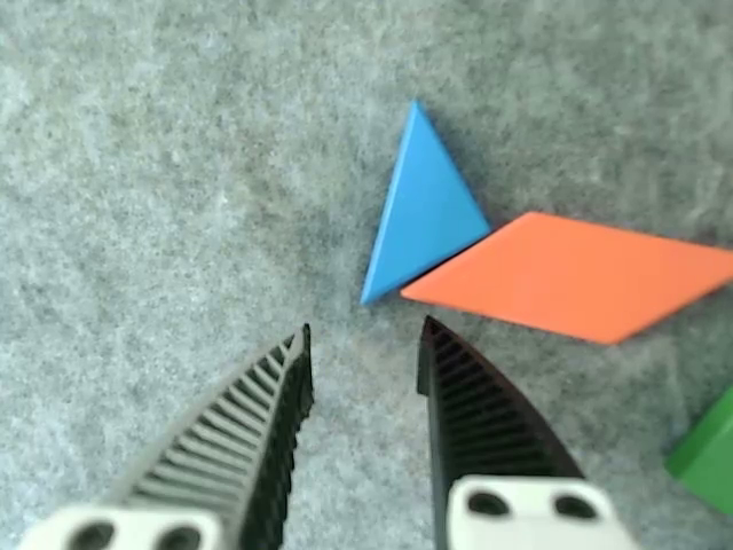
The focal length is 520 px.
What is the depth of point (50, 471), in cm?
14.5
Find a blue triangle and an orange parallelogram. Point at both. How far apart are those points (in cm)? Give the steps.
Blue triangle: at (424, 206), depth ≈ 11.4 cm
Orange parallelogram: at (573, 276), depth ≈ 11.2 cm
Gap across the image ≈ 3.5 cm
Depth gap = 11.4 − 11.2 = 0.2 cm
Total distance = √(gap across the image² + depth gap²) = √(3.5² + 0.2²) = 3.5 cm
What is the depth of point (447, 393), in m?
0.098
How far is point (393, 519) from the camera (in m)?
0.140
